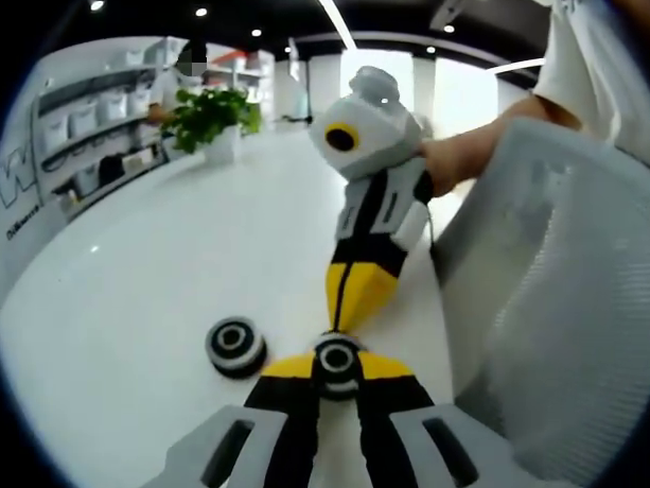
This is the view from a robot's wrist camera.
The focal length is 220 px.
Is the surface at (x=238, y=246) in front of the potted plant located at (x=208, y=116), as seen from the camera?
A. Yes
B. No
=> A
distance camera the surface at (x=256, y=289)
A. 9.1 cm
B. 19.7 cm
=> B
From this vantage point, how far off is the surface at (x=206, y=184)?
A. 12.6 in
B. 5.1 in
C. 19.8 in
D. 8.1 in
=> C
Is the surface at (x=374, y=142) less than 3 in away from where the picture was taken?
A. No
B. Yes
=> A
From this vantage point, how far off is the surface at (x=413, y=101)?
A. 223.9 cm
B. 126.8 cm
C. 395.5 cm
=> C
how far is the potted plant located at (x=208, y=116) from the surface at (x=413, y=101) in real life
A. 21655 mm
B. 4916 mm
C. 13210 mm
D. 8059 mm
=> B
